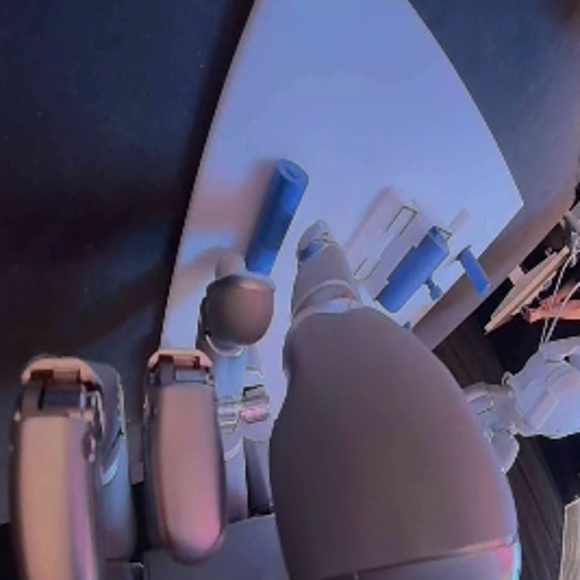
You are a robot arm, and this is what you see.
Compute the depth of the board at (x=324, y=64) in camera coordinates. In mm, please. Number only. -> 101
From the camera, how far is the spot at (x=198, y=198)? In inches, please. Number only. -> 4.5
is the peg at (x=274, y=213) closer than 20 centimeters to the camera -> Yes
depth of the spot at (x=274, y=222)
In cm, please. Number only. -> 12.5
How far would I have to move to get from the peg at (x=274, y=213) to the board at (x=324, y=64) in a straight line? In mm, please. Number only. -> 53
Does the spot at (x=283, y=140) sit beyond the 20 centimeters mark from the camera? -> No
